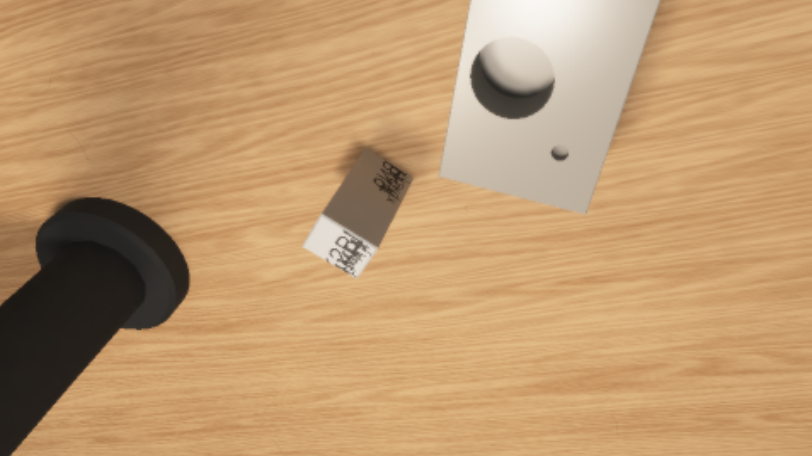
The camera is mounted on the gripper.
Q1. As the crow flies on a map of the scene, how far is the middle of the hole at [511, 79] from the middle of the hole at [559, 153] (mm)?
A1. 36

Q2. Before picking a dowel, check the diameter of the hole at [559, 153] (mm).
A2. 7

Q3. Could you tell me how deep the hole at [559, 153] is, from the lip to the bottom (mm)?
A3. 5

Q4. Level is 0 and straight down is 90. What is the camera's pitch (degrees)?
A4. 53

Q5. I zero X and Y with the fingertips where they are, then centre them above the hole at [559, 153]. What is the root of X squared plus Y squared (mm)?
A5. 25

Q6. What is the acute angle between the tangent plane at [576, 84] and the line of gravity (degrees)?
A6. 90

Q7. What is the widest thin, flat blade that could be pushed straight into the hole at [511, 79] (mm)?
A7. 33

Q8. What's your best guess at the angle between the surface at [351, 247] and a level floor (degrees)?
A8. 1

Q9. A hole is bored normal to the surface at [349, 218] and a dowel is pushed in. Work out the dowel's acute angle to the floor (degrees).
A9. 1

